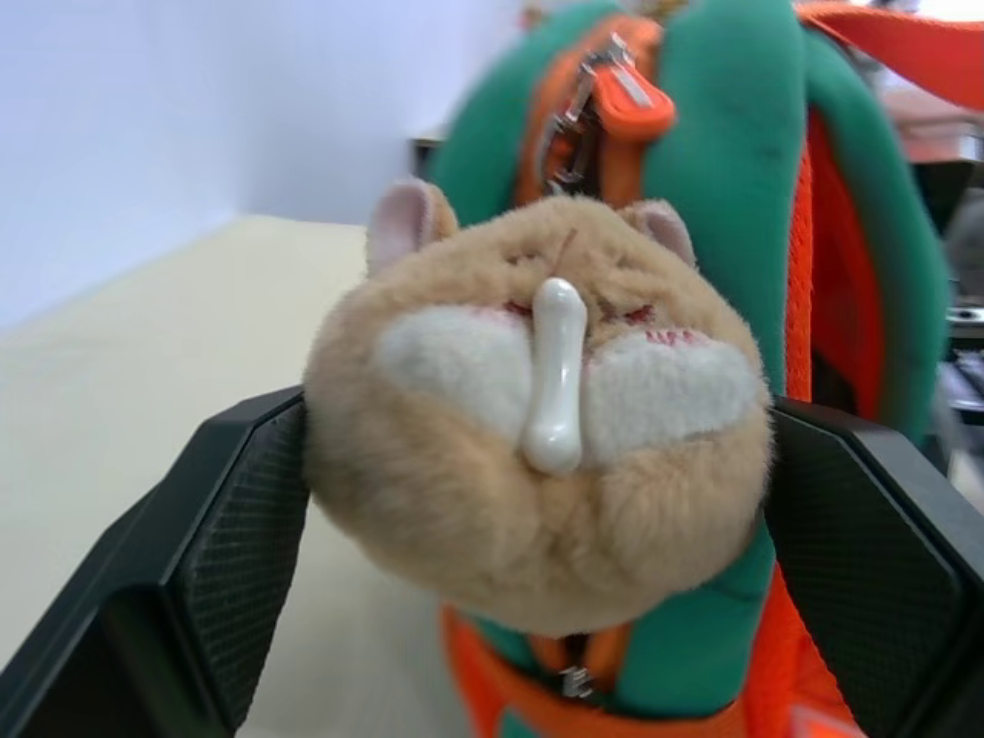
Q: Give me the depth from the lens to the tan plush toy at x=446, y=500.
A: approximately 0.075 m
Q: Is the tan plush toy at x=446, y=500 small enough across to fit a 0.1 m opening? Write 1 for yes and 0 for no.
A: 1
